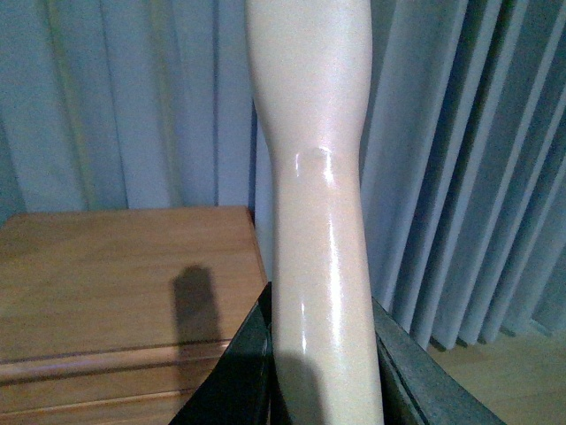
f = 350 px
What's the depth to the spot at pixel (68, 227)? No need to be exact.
71 cm

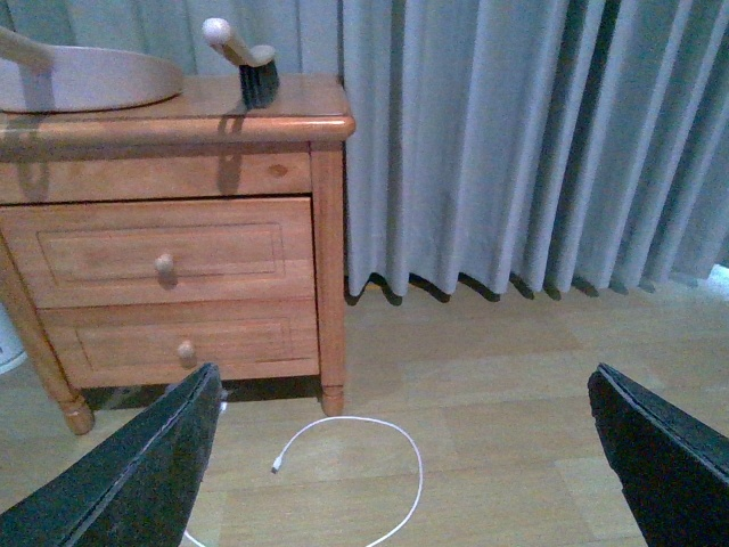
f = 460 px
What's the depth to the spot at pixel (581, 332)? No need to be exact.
102 cm

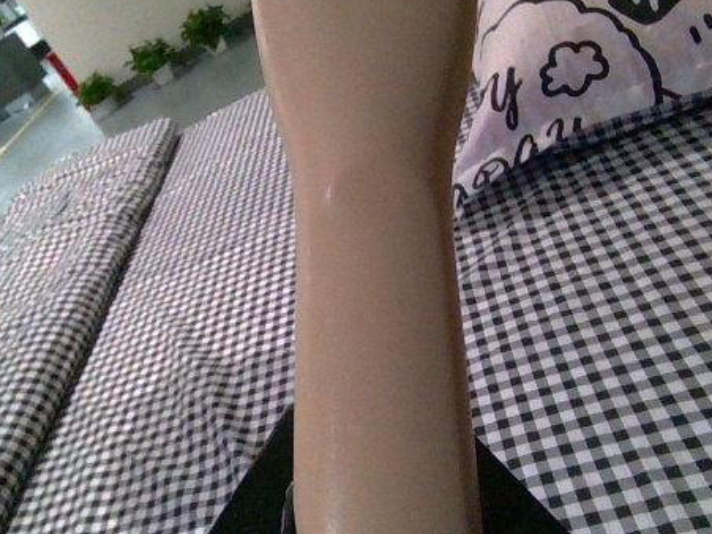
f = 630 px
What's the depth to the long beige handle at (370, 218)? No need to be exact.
9 cm

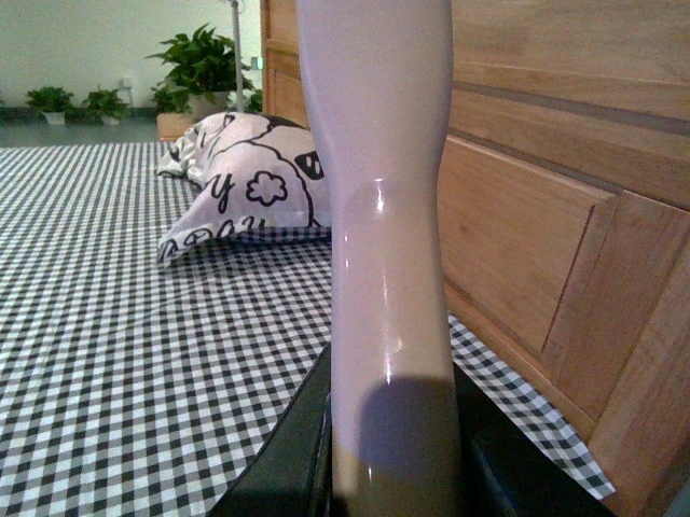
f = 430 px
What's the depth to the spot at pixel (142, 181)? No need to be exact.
107 cm

